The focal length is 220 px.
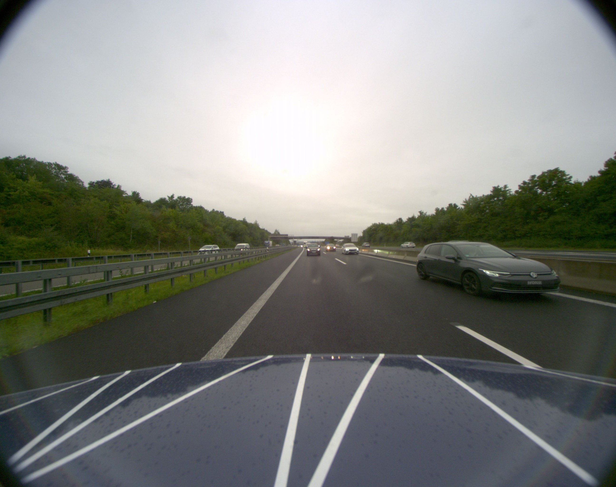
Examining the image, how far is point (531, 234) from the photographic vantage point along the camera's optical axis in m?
34.6

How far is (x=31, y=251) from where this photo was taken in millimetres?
16841

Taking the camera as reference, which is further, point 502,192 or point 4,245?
point 502,192

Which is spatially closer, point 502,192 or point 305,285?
point 305,285

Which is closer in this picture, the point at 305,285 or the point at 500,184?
the point at 305,285

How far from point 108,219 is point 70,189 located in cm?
1001

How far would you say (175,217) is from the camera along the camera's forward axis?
196 ft

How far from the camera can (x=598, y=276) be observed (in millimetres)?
5694

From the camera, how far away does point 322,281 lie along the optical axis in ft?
31.3

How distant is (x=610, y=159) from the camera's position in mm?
28648

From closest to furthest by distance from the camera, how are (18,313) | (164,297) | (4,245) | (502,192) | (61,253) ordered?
(18,313), (164,297), (4,245), (61,253), (502,192)

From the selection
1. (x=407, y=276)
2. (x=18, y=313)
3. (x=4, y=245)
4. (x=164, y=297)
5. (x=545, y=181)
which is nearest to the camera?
(x=18, y=313)

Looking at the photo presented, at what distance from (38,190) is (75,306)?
5436cm

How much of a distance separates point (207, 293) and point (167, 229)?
185 ft

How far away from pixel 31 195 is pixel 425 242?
271 feet

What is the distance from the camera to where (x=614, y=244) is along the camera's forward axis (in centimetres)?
2469

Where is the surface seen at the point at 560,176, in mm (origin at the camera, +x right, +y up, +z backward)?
(39595, 10868, -34035)

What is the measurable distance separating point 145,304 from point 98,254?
22.1m

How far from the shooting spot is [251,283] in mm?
9384

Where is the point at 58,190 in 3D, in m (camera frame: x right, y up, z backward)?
(-48.36, 10.72, -41.74)

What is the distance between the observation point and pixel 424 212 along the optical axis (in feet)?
227

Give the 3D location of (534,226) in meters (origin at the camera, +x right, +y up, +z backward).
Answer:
(35.87, 3.01, -34.43)

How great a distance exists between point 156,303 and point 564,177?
2146 inches
